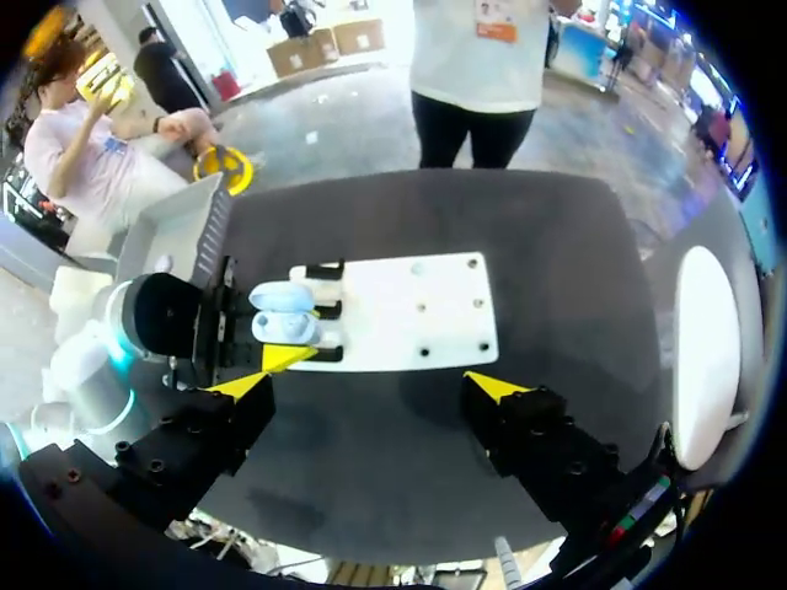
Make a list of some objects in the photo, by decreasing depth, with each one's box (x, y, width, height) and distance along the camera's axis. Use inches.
gray plastic tray: [116, 173, 115, 115]; 19.3 in
white rectangular plate: [290, 252, 208, 120]; 13.7 in

